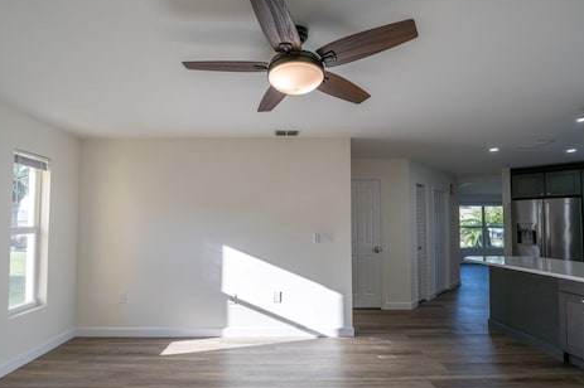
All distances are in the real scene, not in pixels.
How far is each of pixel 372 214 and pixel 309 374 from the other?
3.34 metres

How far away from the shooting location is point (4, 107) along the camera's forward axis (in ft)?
10.8

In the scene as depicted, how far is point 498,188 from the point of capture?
37.1 feet

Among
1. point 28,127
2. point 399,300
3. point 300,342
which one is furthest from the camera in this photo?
point 399,300

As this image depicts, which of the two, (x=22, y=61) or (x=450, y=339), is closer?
(x=22, y=61)

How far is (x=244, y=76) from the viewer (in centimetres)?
276

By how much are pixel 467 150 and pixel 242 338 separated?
3.94 m

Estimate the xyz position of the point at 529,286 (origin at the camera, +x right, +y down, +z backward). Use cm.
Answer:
(254, 99, -445)

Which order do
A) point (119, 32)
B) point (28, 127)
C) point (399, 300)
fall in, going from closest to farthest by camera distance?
point (119, 32), point (28, 127), point (399, 300)

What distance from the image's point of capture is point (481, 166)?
7330mm

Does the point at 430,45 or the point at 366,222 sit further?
the point at 366,222

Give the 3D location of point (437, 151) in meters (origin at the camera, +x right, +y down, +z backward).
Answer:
(2.06, -0.61, -5.83)

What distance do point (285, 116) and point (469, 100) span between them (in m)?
1.58

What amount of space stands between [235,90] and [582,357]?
3827 mm

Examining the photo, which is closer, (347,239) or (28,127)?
(28,127)

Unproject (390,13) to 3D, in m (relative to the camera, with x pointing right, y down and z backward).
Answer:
(0.47, -0.88, -1.95)

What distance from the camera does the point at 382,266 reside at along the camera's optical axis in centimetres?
630

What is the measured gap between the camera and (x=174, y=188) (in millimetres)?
4697

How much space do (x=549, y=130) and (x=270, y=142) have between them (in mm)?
3044

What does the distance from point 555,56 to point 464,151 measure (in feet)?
11.3

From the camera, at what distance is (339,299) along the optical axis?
4699 mm

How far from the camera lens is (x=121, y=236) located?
463 cm

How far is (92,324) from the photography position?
459 cm
